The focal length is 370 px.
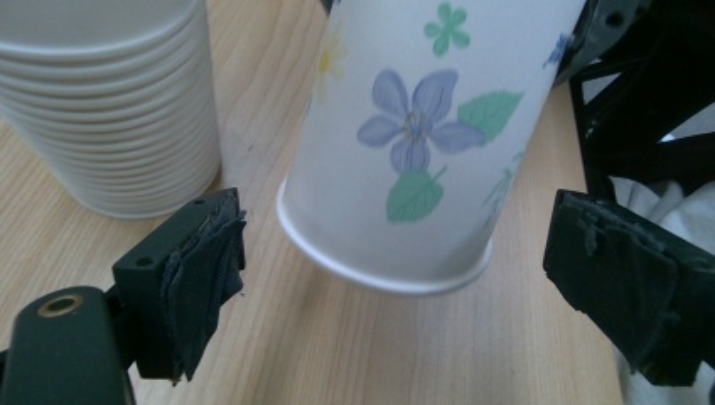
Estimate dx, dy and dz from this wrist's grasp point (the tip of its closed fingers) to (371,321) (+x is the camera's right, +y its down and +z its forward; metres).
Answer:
(-0.003, 0.050, 0.061)

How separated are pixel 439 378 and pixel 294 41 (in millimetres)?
227

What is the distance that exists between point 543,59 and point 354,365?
0.139 m

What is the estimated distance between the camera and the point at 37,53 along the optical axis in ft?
0.292

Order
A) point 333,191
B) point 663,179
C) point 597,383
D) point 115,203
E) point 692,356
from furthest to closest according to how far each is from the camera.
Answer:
point 663,179 > point 597,383 > point 115,203 > point 333,191 > point 692,356

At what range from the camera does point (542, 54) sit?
0.073 meters

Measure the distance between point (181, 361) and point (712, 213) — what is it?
30.2 cm

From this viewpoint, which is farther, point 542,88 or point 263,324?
point 263,324

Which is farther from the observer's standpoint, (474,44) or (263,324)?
(263,324)

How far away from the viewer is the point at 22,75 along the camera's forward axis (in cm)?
9.4

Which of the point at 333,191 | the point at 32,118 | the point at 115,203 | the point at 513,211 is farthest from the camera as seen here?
the point at 513,211

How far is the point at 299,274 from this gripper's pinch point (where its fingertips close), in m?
0.078

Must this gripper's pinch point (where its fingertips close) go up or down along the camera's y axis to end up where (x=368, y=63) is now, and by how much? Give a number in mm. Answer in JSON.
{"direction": "up", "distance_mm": 35}

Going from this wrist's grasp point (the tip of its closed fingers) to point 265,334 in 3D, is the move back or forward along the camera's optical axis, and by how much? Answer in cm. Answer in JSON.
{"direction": "forward", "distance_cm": 4.6}

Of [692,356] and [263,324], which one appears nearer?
[692,356]

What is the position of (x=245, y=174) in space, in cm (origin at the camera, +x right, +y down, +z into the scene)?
(-5.9, -1.4, 19.4)

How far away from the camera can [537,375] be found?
0.181 m

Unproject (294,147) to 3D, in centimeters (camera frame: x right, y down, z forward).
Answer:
(-3.5, -3.1, 21.0)

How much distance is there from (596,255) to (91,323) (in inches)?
3.61

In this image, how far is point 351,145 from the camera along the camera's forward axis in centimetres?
8.3

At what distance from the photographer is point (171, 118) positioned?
0.128m

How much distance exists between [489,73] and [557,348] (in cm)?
17.6

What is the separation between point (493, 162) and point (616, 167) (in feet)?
1.015

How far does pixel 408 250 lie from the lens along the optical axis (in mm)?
91

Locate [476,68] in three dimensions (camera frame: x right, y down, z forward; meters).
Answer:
(0.024, -0.026, 0.071)

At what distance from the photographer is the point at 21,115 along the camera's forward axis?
0.109 meters

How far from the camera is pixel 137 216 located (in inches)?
6.56
